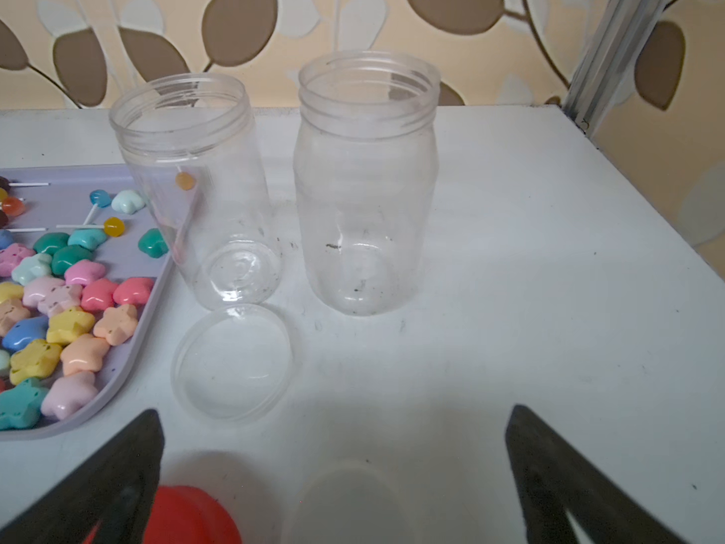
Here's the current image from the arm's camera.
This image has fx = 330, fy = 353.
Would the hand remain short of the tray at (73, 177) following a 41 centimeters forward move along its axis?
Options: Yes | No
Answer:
No
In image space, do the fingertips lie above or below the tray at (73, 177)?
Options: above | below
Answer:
below
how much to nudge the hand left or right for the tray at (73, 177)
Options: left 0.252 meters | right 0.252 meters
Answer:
left 0.252 meters
